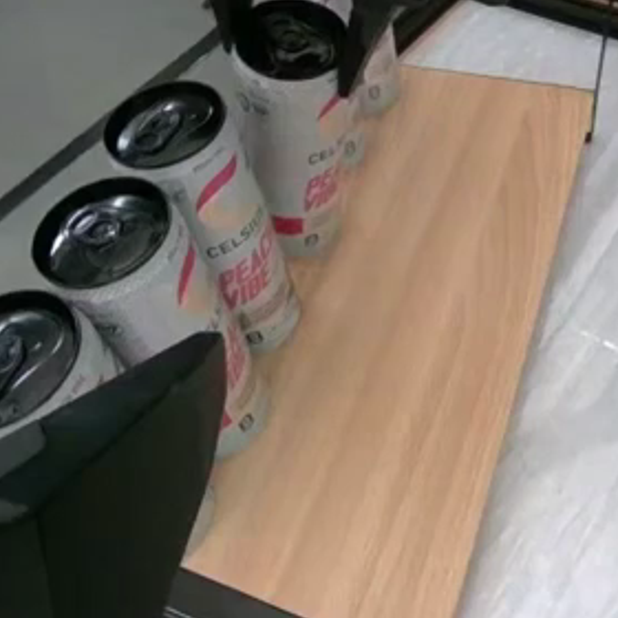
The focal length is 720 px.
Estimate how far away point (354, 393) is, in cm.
38.5
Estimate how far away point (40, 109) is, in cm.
204.1
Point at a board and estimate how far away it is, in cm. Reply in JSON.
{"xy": [352, 493], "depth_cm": 35.1}
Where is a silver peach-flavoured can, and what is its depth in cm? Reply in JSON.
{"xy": [288, 34], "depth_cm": 33.3}
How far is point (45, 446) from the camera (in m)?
0.07
